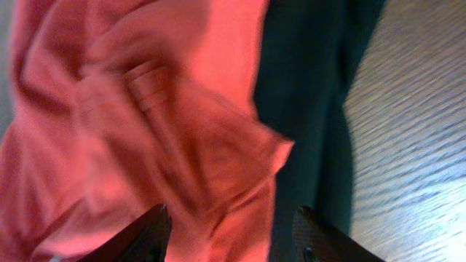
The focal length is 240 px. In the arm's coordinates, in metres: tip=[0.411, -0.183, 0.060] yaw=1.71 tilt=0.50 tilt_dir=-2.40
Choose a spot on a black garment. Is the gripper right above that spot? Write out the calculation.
Black garment: pixel (317, 30)
Going straight down, the gripper lands at: (255, 185)
Error right in the image ≈ 0.034 m
Error up in the image ≈ 0.090 m
Image right, in the arm's axes = (cos(yaw), sin(yaw)) = (cos(1.71), sin(1.71)) = (-0.139, 0.990)
Image up, in the arm's axes = (-sin(yaw), cos(yaw)) = (-0.990, -0.139)
Move = error right × image right + error up × image up = 0.034 × (-0.139, 0.990) + 0.090 × (-0.990, -0.139) = (-0.094, 0.021) m
Goal = tip + move = (0.411, -0.183) + (-0.094, 0.021) = (0.317, -0.162) m
Length of the move = √((-0.094)² + 0.021²) = 0.096 m
Lined up (within 0.02 m)? 0.096 ≥ 0.02, so no
